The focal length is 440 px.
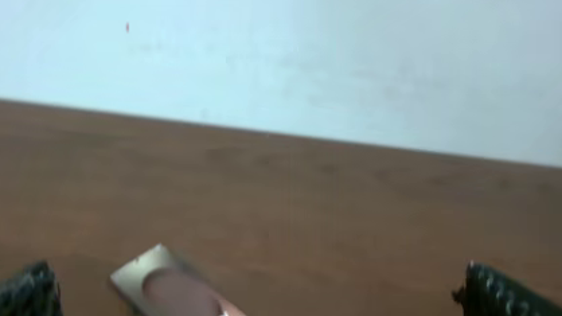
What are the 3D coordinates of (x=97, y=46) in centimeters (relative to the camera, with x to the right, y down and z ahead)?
(-31.7, -19.2, 73.5)

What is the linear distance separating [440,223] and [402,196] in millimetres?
74

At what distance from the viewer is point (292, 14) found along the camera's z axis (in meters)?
0.714

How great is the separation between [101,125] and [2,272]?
13.17 inches

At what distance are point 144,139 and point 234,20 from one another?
0.836 feet

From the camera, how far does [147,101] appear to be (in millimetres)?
796

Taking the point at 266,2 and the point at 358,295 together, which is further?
the point at 266,2

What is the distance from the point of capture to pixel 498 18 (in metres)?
0.742

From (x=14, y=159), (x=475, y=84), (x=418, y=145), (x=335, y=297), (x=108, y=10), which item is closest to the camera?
(x=335, y=297)

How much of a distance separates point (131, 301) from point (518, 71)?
751mm

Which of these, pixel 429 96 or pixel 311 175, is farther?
pixel 429 96

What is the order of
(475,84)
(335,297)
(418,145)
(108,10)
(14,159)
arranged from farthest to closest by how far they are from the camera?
(418,145) → (475,84) → (108,10) → (14,159) → (335,297)

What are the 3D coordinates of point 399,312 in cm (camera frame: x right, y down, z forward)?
(14.2, 18.5, 53.6)

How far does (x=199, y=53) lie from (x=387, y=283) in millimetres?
474

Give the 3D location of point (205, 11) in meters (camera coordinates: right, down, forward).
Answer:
(-0.126, -0.243, 0.707)

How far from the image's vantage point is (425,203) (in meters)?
0.729

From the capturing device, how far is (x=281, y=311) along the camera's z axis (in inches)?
20.09

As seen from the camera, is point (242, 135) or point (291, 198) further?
point (242, 135)

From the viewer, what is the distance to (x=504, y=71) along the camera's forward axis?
800 millimetres

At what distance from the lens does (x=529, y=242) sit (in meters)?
0.685

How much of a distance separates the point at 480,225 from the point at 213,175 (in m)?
0.431

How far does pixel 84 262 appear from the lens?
51.8 centimetres

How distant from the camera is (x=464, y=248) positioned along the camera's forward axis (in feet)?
2.138
